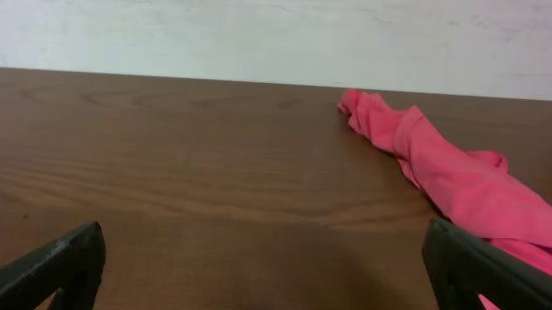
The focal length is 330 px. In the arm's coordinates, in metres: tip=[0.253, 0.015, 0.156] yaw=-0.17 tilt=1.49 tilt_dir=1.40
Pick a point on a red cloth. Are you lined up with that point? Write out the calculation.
Red cloth: at (483, 199)
Going straight down, the gripper lands: below the picture
Gap right in the picture ≈ 0.202 m
Gap up in the picture ≈ 0.160 m
Picture right, in the arm's axes = (cos(yaw), sin(yaw)) = (cos(-0.17), sin(-0.17)) = (0.986, -0.169)
Picture up, in the arm's axes = (-sin(yaw), cos(yaw)) = (0.169, 0.986)
Move = gap right · picture right + gap up · picture up = 0.202 · (0.986, -0.169) + 0.160 · (0.169, 0.986) = (0.226, 0.124) m
New position = tip + move = (0.253, 0.015) + (0.226, 0.124) = (0.479, 0.139) m
Length of the move = √(0.226² + 0.124²) = 0.258 m
Lined up (within 0.02 m)? 0.258 ≥ 0.02, so no
